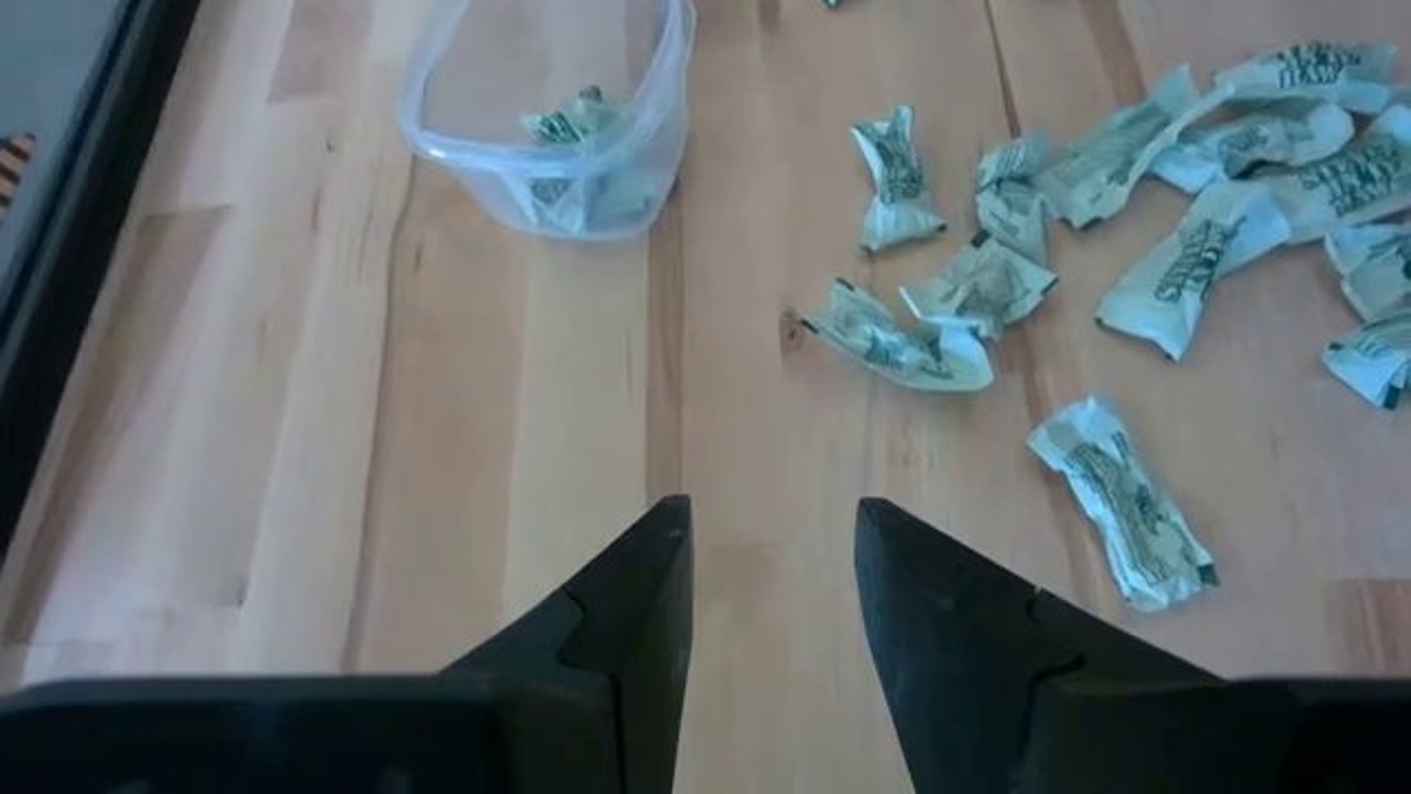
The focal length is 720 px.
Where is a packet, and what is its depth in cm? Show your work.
Location: (1158, 559)
Edge pixels: (1063, 408), (1181, 600)
Apparent size = √((1181 − 1063)² + (600 − 408)²) = 225 px
Physical size ≈ 5.6 cm
Depth = focal length × physical size / apparent size = 720 × 5.6 / 225 = 17.9 cm
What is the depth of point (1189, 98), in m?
0.23
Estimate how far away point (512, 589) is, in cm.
21.2
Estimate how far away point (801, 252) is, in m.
0.24
